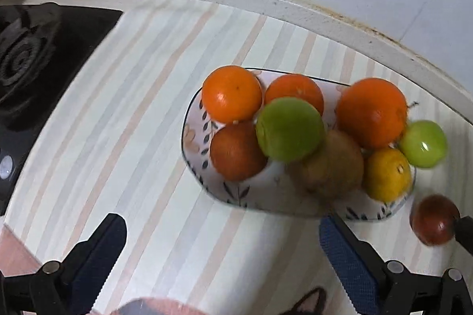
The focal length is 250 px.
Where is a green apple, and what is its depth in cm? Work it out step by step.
Pixel: (289, 126)
Edges: (279, 97), (299, 159)
Size in pixels = √((299 - 279)² + (159 - 97)²) = 65 px
True size ≈ 5.2 cm
Depth = focal length · true size / size in pixels = 250 · 5.2 / 65 = 20.0 cm
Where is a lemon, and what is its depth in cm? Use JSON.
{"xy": [387, 168], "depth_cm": 19.7}
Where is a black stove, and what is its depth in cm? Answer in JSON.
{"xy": [19, 101], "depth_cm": 31.0}
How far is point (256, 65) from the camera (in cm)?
31.0
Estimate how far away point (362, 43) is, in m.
0.296
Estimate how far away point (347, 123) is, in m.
0.225
